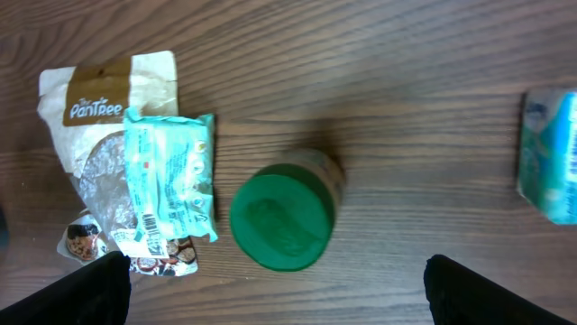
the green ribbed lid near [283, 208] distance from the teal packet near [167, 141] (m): 0.124
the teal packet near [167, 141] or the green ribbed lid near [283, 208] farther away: teal packet
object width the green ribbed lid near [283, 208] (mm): 62
